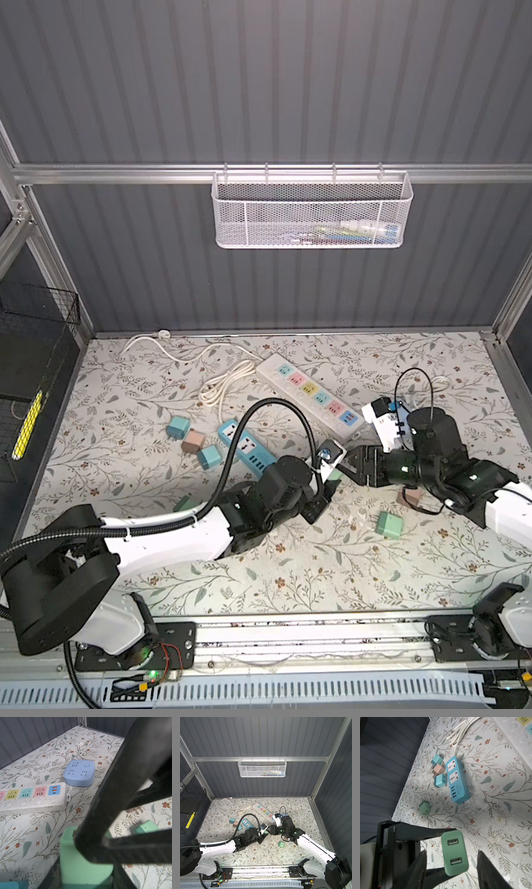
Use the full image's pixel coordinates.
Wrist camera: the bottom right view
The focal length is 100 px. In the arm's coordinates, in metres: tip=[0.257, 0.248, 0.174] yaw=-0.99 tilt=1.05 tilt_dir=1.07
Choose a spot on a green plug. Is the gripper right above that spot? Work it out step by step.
Green plug: pixel (454, 852)
Spot straight below the gripper: (456, 854)
Gap right in the image ≈ -0.001 m
Gap up in the image ≈ 0.002 m
Image right, in the arm's axes = (cos(yaw), sin(yaw)) = (cos(-0.99), sin(-0.99)) = (0.549, -0.836)
Image up, in the arm's axes = (-sin(yaw), cos(yaw)) = (0.836, 0.549)
Move = gap right × image right + gap up × image up = -0.001 × (0.549, -0.836) + 0.002 × (0.836, 0.549) = (0.001, 0.002) m
Target = tip + move = (0.257, 0.248) + (0.001, 0.002) = (0.258, 0.250) m
Length of the move = √(0.001² + 0.002²) = 0.002 m
Lined up (within 0.02 m)? 0.002 < 0.02, so yes
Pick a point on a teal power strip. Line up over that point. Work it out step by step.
Teal power strip: pixel (457, 780)
Spot straight below the gripper: (456, 854)
Gap right in the image ≈ -0.076 m
Gap up in the image ≈ 0.181 m
Image right, in the arm's axes = (cos(yaw), sin(yaw)) = (cos(-0.99), sin(-0.99)) = (0.549, -0.836)
Image up, in the arm's axes = (-sin(yaw), cos(yaw)) = (0.836, 0.549)
Move = gap right × image right + gap up × image up = -0.076 × (0.549, -0.836) + 0.181 × (0.836, 0.549) = (0.110, 0.163) m
Target = tip + move = (0.257, 0.248) + (0.110, 0.163) = (0.367, 0.411) m
Length of the move = √(0.110² + 0.163²) = 0.197 m
Lined up before moving (within 0.02 m)? 0.197 ≥ 0.02, so no
